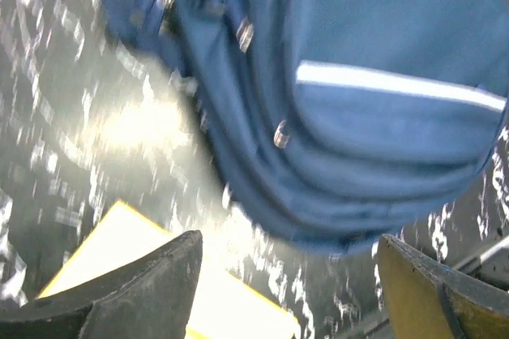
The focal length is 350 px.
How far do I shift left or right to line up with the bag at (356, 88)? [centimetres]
Close to 4.9 centimetres to the right.
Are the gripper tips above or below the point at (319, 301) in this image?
The gripper tips appear above the point at (319, 301) in the image.
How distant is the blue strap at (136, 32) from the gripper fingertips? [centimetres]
Around 25.4 centimetres, I'd say.
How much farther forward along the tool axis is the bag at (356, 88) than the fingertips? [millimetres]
146 millimetres.
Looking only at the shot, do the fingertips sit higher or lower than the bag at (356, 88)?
In the shot, the fingertips appear lower than the bag at (356, 88).
